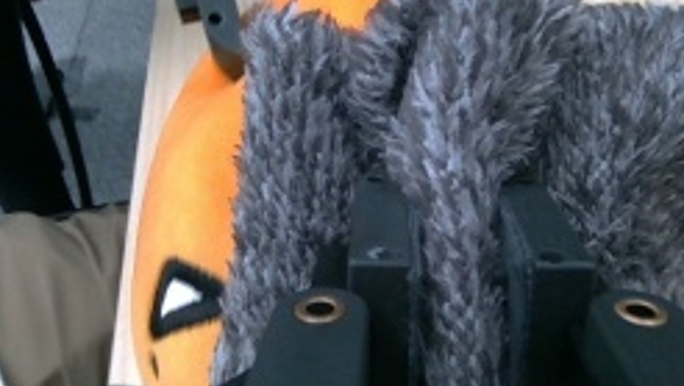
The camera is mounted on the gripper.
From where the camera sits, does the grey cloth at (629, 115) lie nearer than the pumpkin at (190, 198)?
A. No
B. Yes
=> B
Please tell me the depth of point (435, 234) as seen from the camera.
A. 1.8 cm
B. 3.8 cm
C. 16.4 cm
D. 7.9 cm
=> D
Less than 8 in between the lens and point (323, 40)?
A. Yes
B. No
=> A
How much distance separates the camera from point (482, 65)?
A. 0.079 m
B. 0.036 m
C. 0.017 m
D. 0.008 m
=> A
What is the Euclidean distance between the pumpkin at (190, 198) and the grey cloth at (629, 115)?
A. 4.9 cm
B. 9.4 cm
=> B
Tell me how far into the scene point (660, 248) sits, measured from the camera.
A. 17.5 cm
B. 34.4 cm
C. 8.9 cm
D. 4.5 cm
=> C
